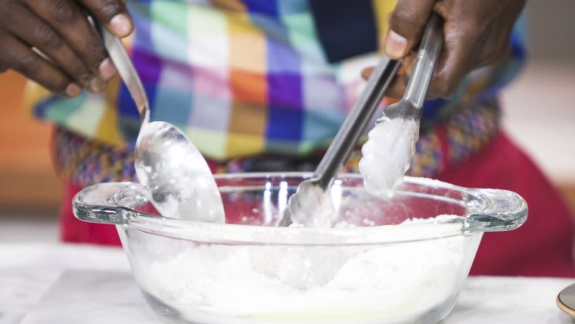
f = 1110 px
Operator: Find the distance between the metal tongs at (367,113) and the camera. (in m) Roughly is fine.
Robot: Measured from the camera, the metal tongs at (367,113) is 0.72 meters away.
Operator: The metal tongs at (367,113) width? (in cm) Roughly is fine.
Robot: For the metal tongs at (367,113), the width is 4 centimeters.
